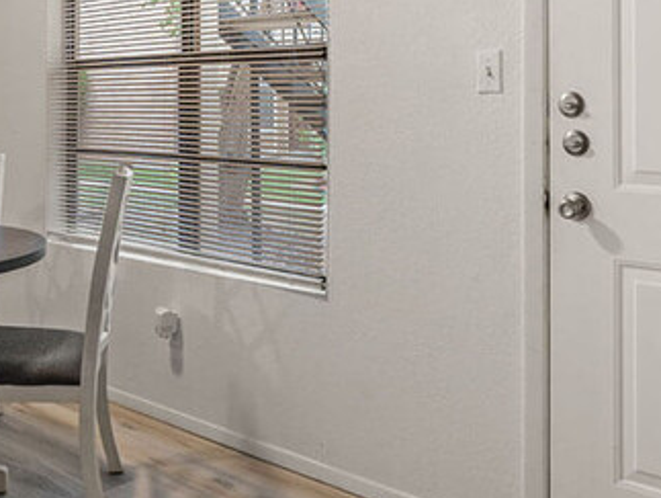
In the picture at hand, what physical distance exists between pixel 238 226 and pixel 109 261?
0.80 metres

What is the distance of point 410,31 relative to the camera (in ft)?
8.91

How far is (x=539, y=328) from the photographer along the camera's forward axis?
8.45 feet

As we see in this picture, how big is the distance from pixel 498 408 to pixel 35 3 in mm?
2502

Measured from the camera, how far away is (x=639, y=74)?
236cm

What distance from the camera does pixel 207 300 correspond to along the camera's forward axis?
332 cm

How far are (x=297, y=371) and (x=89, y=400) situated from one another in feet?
2.47

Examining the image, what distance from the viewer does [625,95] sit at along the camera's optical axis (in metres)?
2.39

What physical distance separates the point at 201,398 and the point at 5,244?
0.96 m

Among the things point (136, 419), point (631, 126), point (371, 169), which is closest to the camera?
point (631, 126)

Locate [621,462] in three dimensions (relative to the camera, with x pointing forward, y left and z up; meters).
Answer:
(2.51, -0.67, -0.50)

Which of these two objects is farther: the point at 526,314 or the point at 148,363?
the point at 148,363

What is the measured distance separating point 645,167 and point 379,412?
3.39ft

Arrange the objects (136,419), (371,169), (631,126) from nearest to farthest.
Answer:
(631,126) < (371,169) < (136,419)

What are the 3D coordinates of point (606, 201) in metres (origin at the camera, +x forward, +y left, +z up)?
(2.45, -0.65, 0.12)

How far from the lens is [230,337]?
3.27m

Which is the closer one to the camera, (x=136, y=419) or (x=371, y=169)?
(x=371, y=169)

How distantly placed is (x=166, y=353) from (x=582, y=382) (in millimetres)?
1525

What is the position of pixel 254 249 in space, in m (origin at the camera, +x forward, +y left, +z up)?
(3.27, 0.26, 0.00)

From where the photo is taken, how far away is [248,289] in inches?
126

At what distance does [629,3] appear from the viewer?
2.35 metres

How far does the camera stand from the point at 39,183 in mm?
3909
